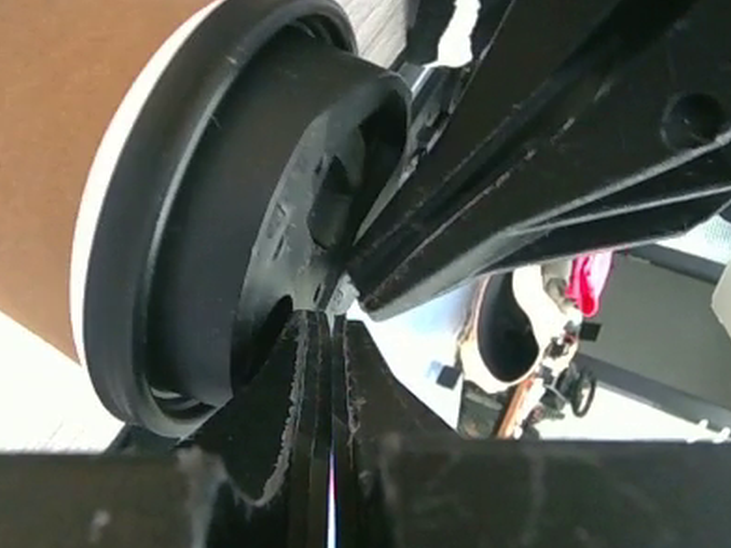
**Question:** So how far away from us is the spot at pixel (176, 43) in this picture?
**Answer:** 10.8 cm.

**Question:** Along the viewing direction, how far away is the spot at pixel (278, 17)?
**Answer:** 11.8 cm.

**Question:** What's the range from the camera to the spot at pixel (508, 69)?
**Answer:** 12.6 cm.

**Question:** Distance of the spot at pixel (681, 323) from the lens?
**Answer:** 430.4 cm.

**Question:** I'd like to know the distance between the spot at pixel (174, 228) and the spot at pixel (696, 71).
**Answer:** 7.9 cm.

